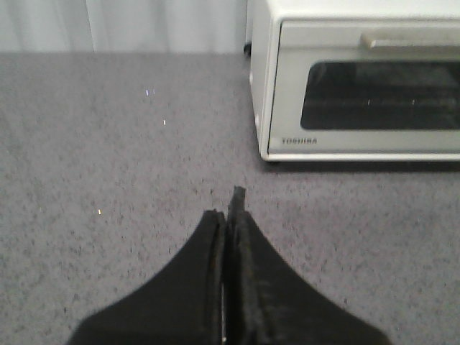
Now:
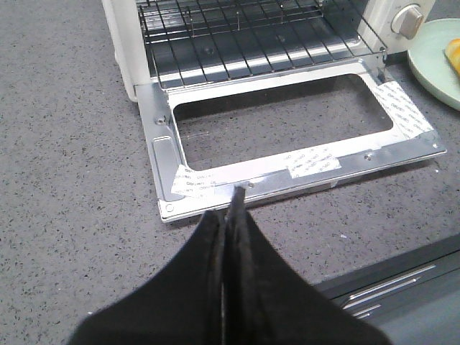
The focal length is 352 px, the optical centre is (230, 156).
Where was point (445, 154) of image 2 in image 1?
out of view
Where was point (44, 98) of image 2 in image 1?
[185, 145]
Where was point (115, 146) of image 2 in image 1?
hidden
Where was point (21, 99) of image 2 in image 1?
[168, 143]
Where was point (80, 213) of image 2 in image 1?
hidden
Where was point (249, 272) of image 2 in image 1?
on the gripper
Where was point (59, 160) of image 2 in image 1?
[190, 197]
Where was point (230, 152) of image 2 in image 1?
[349, 223]
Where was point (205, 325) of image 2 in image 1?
on the gripper
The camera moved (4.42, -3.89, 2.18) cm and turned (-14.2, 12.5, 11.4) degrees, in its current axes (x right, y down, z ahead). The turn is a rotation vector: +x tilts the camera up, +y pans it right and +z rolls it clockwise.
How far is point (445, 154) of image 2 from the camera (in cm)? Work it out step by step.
Same point in image 1: out of view, so can't triangulate
Estimated depth ≈ 38.5 cm
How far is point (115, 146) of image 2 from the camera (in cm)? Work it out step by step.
Same point in image 1: hidden, so can't triangulate
Estimated depth ≈ 38.0 cm
